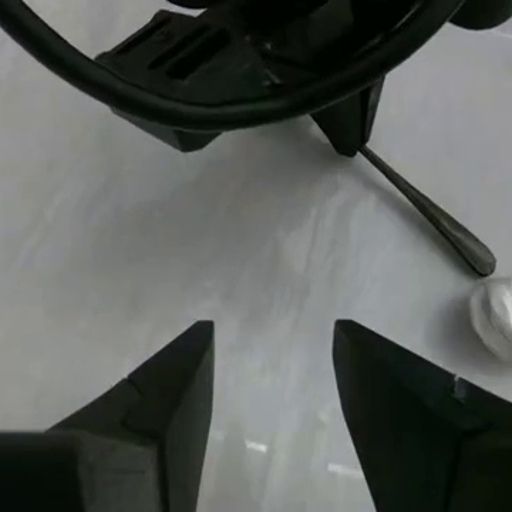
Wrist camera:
Tell me the gap between the fingertips and the silver spoon at (511, 316). Answer in millimeters. Format: JSON
=> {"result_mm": 129}
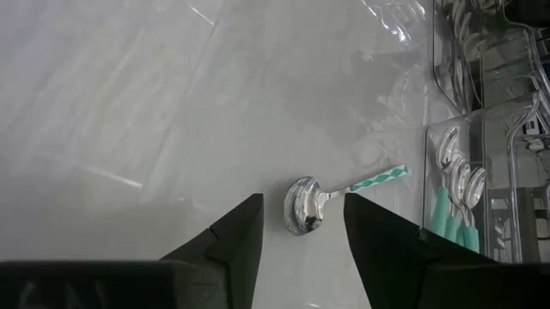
Tell me the gap between the fingertips and the teal-and-white patterned handle at (377, 178). Answer in millimeters. Format: JSON
=> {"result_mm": 158}
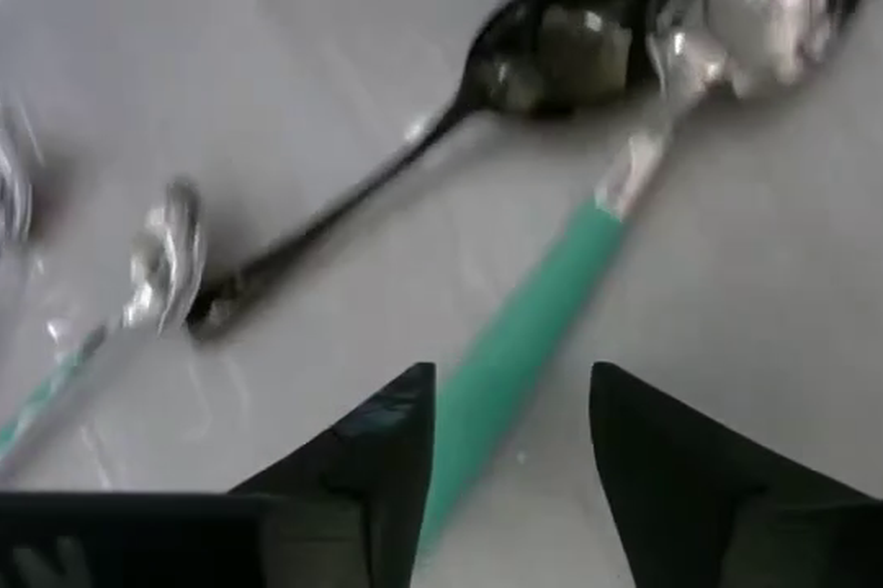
Tell me the gap between the fingertips and the teal-handled spoon at (515, 355). Answer in millimeters. Format: JSON
=> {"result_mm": 21}
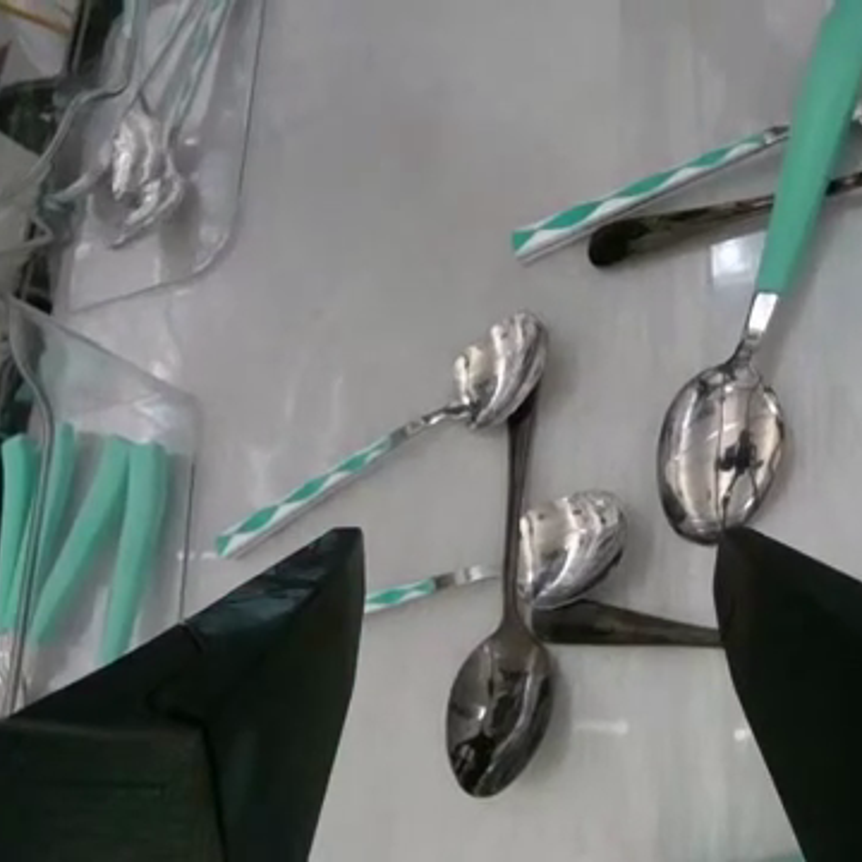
Tell me the gap between the fingertips and the plain teal handle at (798, 195). Answer in millimeters. Format: JSON
=> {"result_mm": 202}
